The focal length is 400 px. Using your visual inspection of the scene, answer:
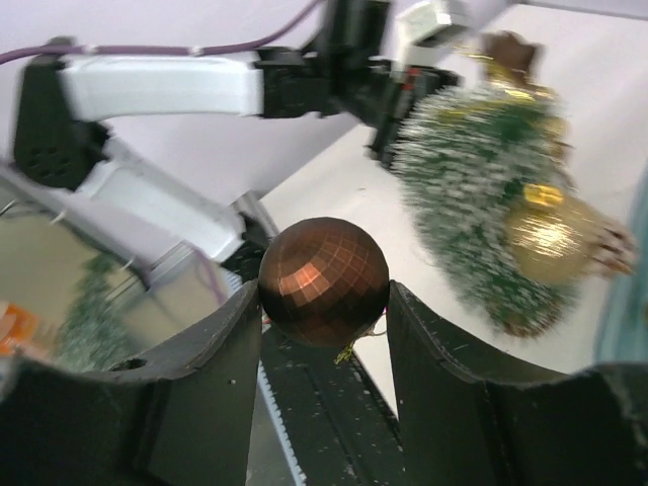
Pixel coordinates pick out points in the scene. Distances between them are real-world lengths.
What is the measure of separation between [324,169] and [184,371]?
756mm

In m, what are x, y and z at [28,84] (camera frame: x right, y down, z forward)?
(-0.266, -0.143, 0.348)

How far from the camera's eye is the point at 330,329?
0.429 feet

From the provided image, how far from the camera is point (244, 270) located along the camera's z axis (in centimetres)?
56.0

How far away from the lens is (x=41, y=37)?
1.920 ft

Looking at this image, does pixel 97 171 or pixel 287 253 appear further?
pixel 97 171

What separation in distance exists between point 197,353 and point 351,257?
64mm

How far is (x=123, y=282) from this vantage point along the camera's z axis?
845 mm

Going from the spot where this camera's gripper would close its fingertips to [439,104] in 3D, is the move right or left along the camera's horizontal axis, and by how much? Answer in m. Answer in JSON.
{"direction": "right", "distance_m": 0.052}

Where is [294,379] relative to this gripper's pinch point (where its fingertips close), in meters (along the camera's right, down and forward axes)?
(-0.046, 0.168, 0.396)

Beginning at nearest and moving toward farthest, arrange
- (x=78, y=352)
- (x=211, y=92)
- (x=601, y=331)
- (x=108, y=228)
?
(x=601, y=331), (x=211, y=92), (x=78, y=352), (x=108, y=228)

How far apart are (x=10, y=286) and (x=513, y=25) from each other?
111.1cm

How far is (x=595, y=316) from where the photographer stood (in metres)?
0.424

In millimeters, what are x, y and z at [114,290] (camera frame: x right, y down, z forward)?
(-450, 94, 828)

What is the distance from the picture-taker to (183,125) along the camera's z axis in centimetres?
74.7

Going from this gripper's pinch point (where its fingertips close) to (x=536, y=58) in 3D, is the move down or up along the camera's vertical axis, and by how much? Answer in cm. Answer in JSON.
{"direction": "up", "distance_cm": 14.3}

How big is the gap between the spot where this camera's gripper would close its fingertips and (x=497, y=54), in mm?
225

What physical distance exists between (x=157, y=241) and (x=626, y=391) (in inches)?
36.30

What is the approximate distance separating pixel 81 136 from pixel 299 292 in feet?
1.221

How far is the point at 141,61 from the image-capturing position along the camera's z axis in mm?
371

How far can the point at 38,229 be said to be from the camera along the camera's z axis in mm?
717

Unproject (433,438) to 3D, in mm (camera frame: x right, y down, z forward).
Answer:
(21, 39, 79)

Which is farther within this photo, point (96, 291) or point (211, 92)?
point (96, 291)

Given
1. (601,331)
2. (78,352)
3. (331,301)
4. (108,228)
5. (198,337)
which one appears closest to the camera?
(198,337)

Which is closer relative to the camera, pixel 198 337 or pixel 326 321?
pixel 198 337

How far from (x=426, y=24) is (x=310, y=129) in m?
0.541

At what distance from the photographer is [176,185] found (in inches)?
19.43
